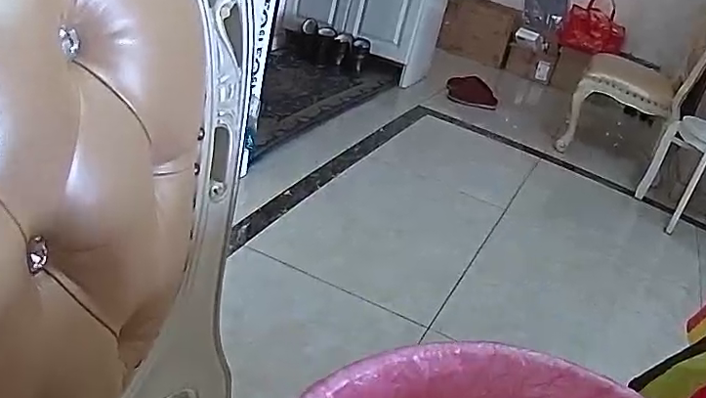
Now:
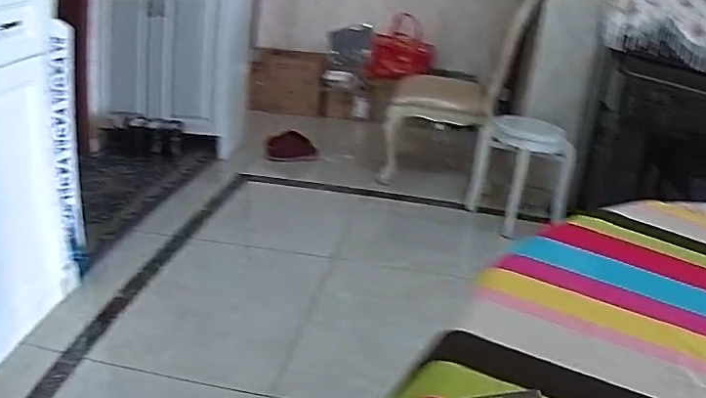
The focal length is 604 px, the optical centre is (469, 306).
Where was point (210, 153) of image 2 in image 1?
[392, 78]
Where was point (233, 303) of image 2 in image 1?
[402, 229]
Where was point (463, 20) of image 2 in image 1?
[657, 9]
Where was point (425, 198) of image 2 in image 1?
[596, 175]
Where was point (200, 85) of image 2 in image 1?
[396, 11]
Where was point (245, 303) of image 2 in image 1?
[414, 232]
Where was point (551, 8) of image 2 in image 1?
out of view
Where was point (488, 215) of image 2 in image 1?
[652, 207]
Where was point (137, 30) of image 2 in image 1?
out of view
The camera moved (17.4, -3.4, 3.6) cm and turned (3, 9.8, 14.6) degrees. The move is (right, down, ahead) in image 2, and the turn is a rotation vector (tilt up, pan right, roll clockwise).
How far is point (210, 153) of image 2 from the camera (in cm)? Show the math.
Same point in image 1: (392, 78)
Lens distortion: too large to triangulate
Depth by eye ≈ 294.8 cm
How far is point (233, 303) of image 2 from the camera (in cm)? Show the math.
Same point in image 1: (402, 229)
Lens distortion: too large to triangulate
Depth by eye ≈ 181.5 cm
